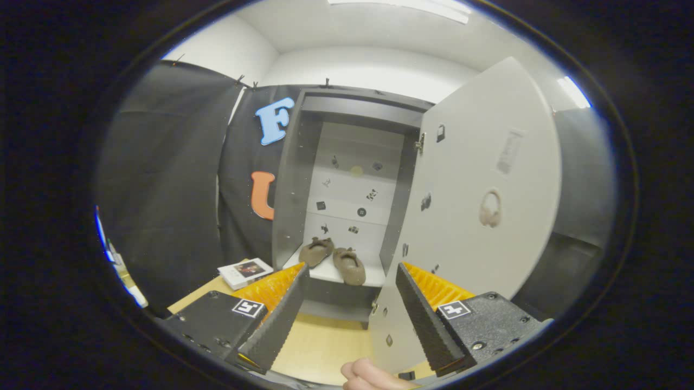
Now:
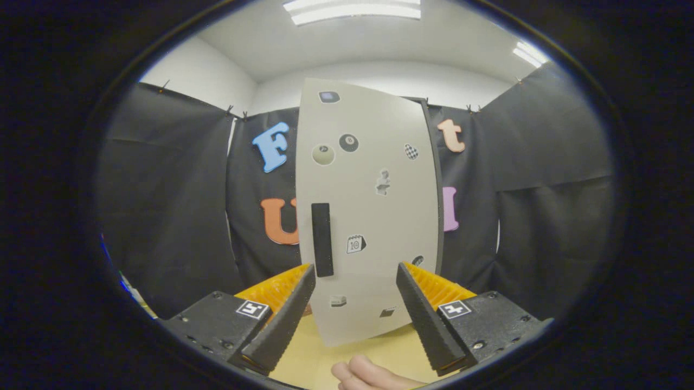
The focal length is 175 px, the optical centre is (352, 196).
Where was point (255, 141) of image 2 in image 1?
[258, 112]
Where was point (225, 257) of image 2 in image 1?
[209, 223]
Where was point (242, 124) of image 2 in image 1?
[250, 94]
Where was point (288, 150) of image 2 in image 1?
[288, 126]
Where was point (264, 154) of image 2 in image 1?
[264, 126]
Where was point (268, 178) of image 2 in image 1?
[263, 151]
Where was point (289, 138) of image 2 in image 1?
[292, 114]
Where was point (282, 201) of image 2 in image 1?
[272, 176]
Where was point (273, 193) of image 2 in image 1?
[265, 166]
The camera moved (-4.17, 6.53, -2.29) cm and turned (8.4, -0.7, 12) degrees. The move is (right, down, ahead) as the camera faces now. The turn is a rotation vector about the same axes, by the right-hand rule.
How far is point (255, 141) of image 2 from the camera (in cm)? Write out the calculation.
In image 1: (258, 112)
Lens distortion: too large to triangulate
Estimated depth ≈ 92.2 cm
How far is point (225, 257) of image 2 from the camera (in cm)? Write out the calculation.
In image 1: (209, 223)
Lens distortion: too large to triangulate
Estimated depth ≈ 79.7 cm
